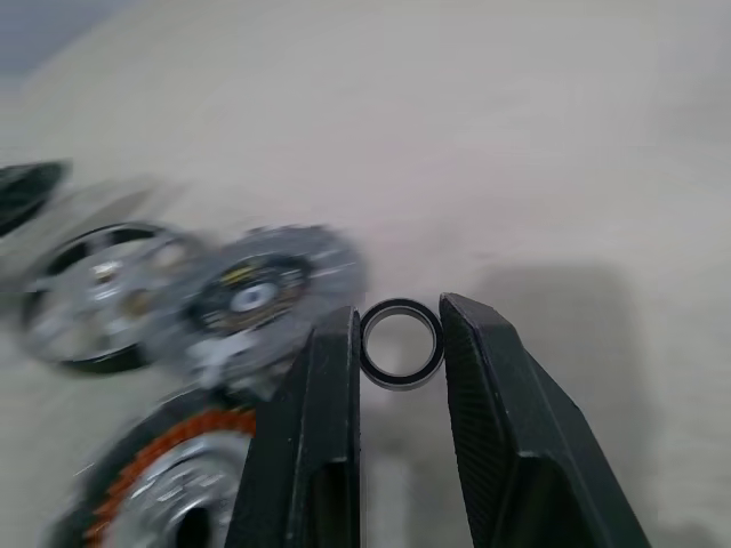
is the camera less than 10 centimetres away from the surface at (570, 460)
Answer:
yes
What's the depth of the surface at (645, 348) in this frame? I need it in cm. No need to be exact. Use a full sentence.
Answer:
The z-distance from the camera to the surface at (645, 348) is 14 centimetres.
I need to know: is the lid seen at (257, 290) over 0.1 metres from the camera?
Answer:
yes
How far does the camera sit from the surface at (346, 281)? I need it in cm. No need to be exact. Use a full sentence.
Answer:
From the lens, the surface at (346, 281) is about 19 centimetres away.
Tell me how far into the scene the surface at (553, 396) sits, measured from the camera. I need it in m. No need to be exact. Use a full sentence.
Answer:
The surface at (553, 396) sits 0.07 metres from the camera.
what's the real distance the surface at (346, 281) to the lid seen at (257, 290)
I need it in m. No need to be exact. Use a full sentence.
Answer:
distance from the surface at (346, 281) to the lid seen at (257, 290) is roughly 0.04 metres
